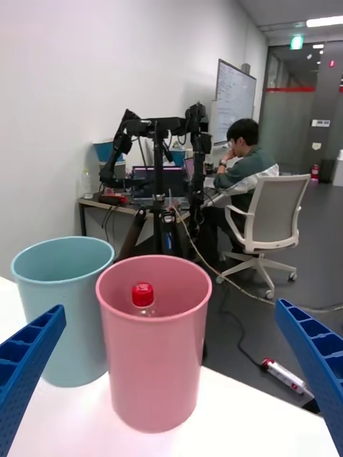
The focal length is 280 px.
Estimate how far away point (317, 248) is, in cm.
297.2
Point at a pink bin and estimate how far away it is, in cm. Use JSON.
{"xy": [153, 350], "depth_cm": 34.8}
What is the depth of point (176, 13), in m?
2.646
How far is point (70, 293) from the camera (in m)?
0.412
